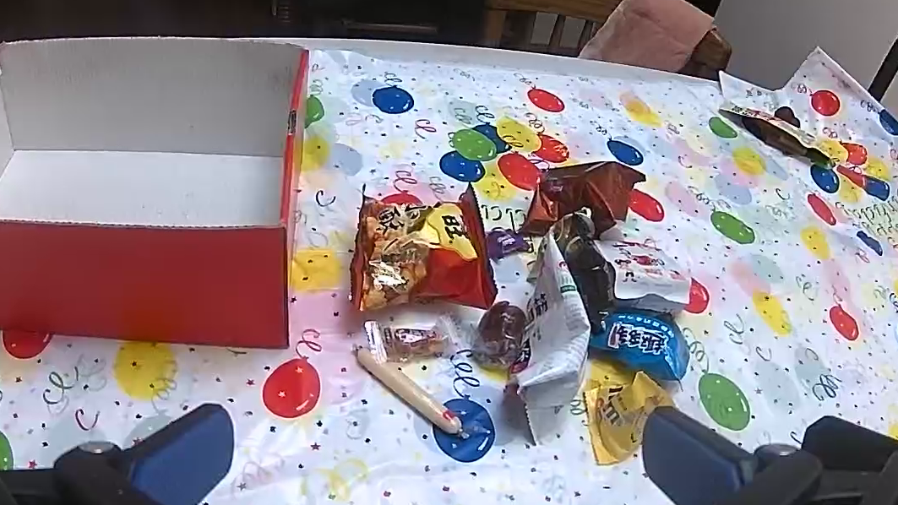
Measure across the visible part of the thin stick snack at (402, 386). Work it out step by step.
Actual span ≈ 8.3 cm
Edges: (356, 349), (460, 434)
Apparent span = √((460 - 356)² + (434 - 349)²) = 134 px
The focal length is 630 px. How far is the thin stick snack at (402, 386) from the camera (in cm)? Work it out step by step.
Distance = focal length · actual span / apparent span = 630 · 8.3 / 134 = 39.0 cm
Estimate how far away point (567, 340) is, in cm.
36.8
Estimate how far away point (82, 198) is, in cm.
44.0
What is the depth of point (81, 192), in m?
0.445
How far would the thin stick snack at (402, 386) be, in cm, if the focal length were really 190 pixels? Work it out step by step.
Distance = focal length · actual span / apparent span = 190 · 8.3 / 134 = 11.8 cm
